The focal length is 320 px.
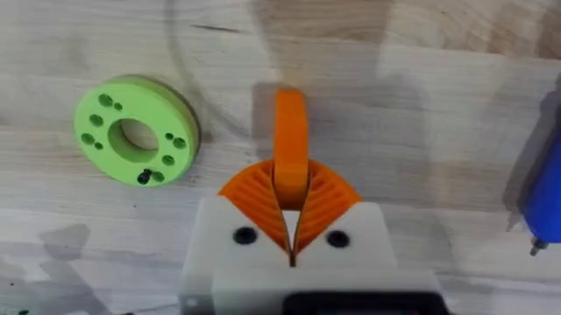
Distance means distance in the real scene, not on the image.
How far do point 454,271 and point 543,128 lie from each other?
168 millimetres

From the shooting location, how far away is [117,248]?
0.331 metres

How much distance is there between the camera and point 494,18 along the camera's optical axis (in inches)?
8.26

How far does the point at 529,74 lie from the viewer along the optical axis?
228 millimetres

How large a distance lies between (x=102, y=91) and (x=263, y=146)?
0.122m

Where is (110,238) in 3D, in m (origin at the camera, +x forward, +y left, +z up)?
(0.323, 0.175, -0.087)

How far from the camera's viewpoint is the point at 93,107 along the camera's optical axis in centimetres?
22.8

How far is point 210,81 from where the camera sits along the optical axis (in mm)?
237

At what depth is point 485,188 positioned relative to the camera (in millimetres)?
279

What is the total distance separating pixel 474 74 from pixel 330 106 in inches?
4.09

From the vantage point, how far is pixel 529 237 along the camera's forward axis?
0.307 m

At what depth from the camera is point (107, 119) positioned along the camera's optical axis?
0.233 metres

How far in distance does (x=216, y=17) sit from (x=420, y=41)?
0.457 ft

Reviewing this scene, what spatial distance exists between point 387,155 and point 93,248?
307mm

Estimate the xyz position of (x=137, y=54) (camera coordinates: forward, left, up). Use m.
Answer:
(0.229, 0.105, 0.070)

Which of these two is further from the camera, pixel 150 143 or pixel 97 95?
pixel 150 143

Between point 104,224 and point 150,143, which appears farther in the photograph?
point 104,224

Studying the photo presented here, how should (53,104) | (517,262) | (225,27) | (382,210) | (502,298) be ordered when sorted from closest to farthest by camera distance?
(225,27) < (53,104) < (382,210) < (517,262) < (502,298)

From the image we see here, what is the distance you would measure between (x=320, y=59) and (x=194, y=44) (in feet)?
0.292

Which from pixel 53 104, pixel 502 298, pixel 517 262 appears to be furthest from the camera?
pixel 502 298

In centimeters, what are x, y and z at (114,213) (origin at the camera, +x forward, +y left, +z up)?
(30.6, 16.3, -5.9)

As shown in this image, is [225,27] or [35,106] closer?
[225,27]

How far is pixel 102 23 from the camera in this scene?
0.218 metres
